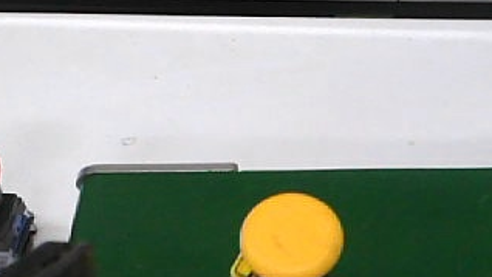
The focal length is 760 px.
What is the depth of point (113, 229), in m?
0.362
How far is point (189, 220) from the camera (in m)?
0.366
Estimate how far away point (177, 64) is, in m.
0.526
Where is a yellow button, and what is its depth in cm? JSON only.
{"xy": [291, 239], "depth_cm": 27.9}
